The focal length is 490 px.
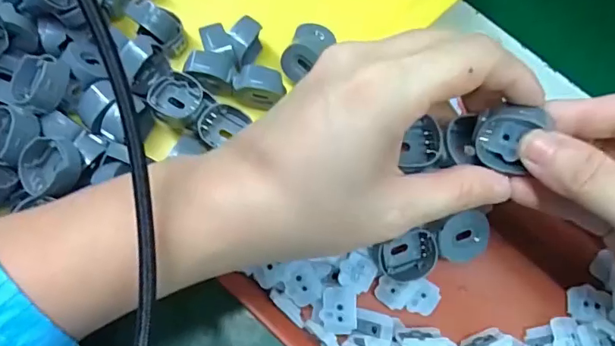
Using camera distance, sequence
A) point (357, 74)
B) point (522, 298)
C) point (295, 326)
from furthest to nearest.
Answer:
point (522, 298) > point (295, 326) > point (357, 74)

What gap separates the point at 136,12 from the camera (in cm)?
26.3

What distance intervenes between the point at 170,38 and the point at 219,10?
0.135 ft

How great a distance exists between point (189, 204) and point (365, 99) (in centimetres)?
6.9

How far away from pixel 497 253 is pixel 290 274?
0.11 meters

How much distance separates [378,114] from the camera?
158 mm

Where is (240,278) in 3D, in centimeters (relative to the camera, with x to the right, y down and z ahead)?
(-3.2, 5.0, 23.2)

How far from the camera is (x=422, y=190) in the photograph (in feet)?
0.59

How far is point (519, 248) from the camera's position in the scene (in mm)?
254

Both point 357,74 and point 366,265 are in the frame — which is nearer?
point 357,74

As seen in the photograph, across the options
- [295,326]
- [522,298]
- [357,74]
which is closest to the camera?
[357,74]

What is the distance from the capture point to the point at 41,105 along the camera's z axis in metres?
0.24

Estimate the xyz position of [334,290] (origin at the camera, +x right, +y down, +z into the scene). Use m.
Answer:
(0.013, 0.056, 0.233)

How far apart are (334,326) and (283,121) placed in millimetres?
108

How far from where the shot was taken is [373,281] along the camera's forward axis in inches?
9.51

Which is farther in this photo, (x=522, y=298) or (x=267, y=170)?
(x=522, y=298)

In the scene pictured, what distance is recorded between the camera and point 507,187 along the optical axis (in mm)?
195

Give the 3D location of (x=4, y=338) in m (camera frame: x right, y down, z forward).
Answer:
(-0.096, 0.052, 0.154)

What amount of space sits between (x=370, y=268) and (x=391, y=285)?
0.043ft

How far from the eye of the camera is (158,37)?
0.27 metres

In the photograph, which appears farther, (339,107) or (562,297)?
(562,297)

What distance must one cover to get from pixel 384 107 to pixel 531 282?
150 millimetres

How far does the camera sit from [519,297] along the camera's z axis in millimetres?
251
